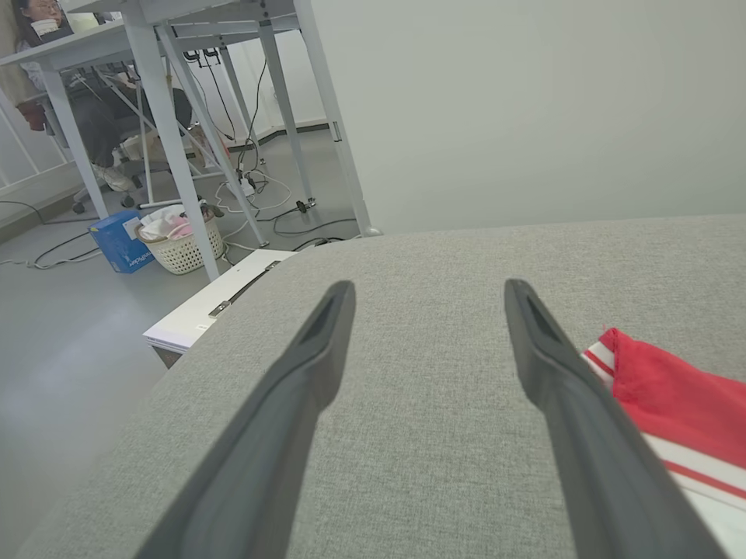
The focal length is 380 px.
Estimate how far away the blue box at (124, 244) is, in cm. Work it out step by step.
True span ≈ 21.2 cm
Opposite edges: (111, 216), (137, 269)
Span in pixels = √((137 − 111)² + (269 − 216)²) = 59 px
Depth = focal length × true span / span in pixels = 380 × 21.2 / 59 = 136.5 cm
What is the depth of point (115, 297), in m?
1.314
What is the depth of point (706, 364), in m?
0.227
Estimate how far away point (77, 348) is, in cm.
109.1
